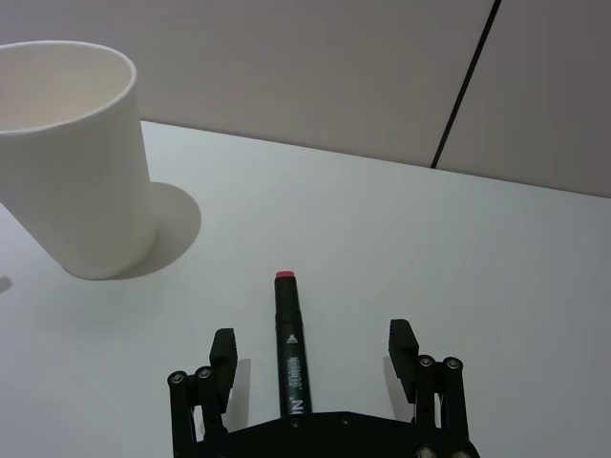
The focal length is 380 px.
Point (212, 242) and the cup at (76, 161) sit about 4.3 in from each other.
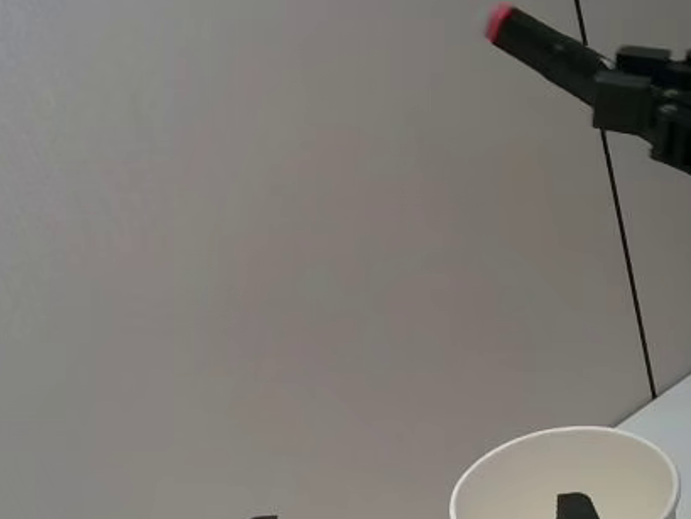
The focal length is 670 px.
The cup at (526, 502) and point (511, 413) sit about 5.8 in from each other.
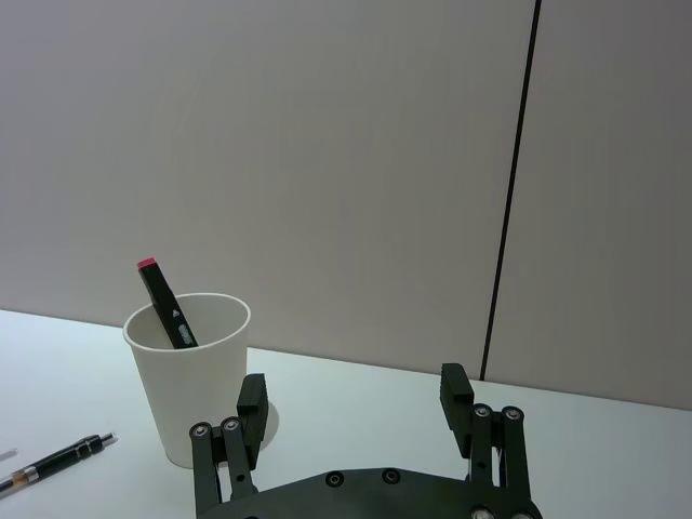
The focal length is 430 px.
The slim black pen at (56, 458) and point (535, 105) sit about 18.2 in from each other.
